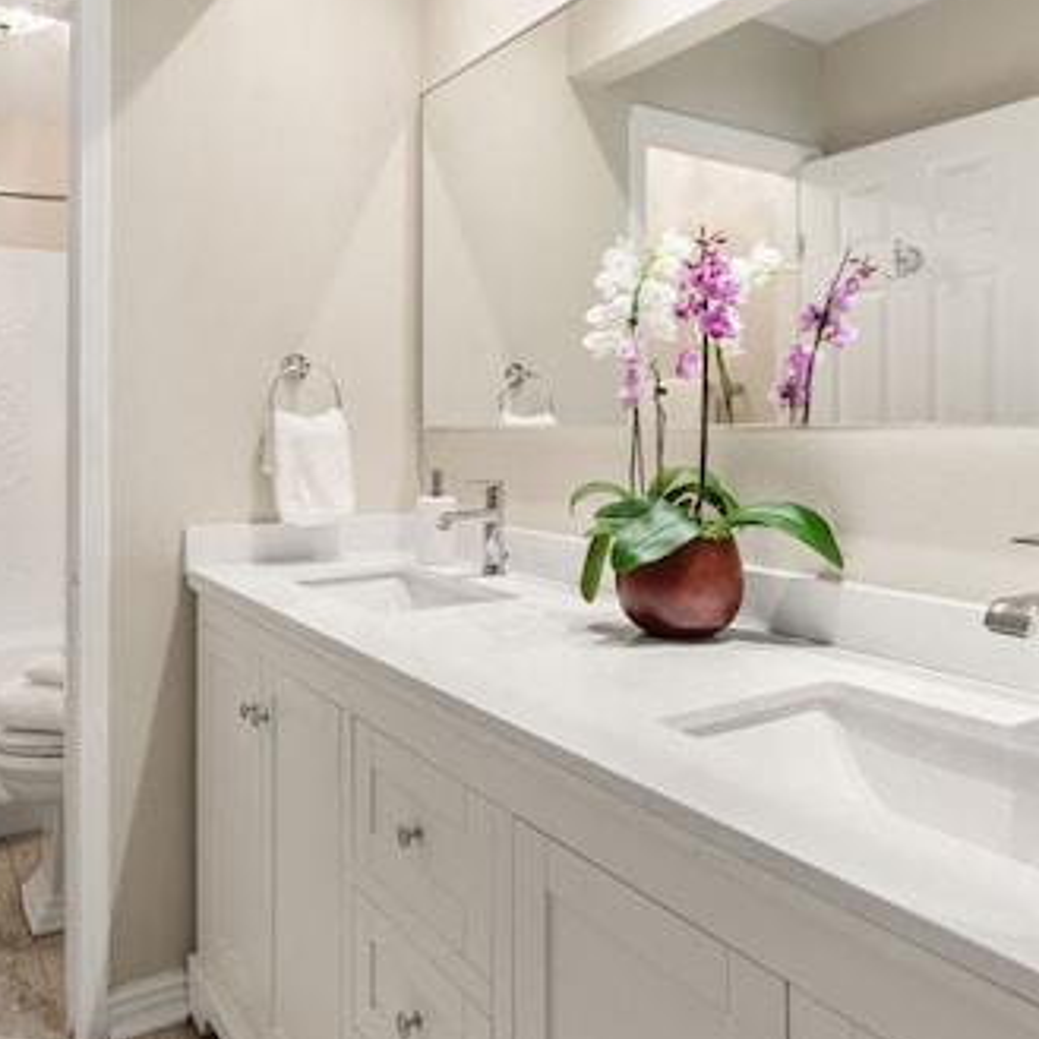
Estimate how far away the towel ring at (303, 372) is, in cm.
203.9
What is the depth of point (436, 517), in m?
1.94
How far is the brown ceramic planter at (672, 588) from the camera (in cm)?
126.9
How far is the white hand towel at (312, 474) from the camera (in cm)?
197.3
